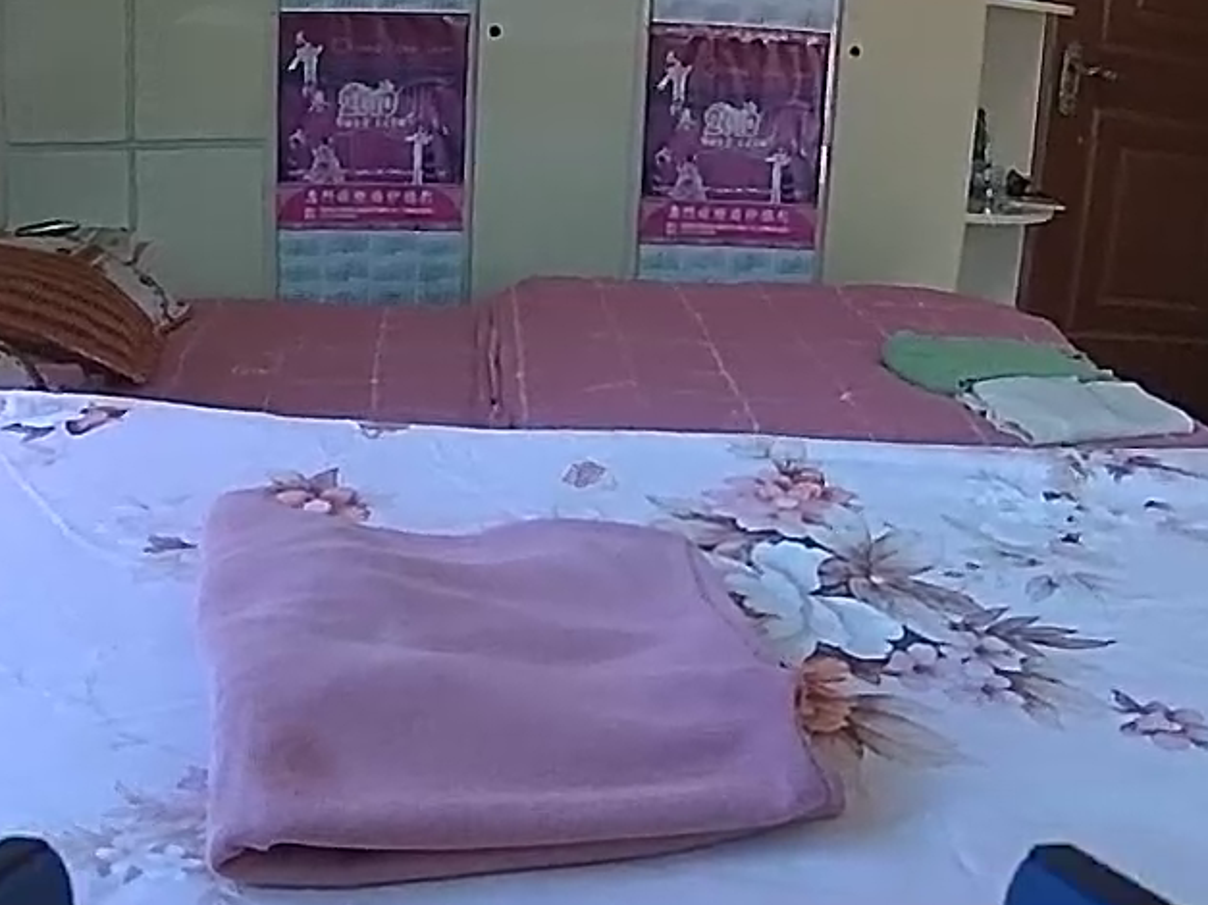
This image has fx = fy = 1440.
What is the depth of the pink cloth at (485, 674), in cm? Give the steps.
Physical size ≈ 23.8 cm
Edge pixels: (208, 689), (789, 658)
Size in pixels = √((789 - 208)² + (689 - 658)²) = 582 px
Depth = focal length · physical size / size in pixels = 1440 · 23.8 / 582 = 58.9 cm
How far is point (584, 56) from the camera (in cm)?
281.3
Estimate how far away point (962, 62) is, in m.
2.89
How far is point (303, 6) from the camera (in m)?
2.71
